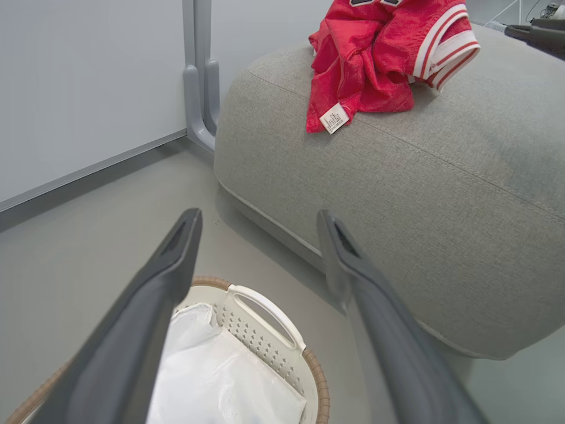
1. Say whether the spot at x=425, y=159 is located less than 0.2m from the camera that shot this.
No
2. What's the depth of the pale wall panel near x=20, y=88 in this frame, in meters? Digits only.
0.419
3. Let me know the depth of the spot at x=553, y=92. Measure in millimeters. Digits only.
486
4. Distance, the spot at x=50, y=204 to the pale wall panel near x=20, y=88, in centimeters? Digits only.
26.0
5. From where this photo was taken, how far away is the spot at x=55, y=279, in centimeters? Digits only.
46.6
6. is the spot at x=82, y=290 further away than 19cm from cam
Yes
